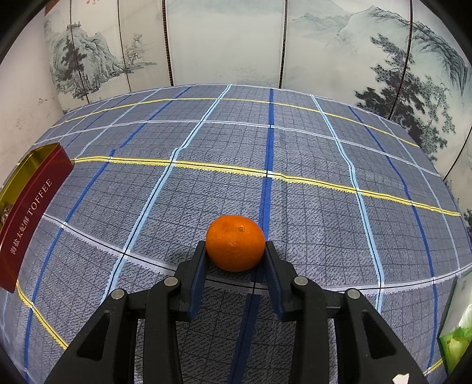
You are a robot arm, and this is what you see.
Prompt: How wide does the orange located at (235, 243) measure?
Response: Roughly 3.5 centimeters

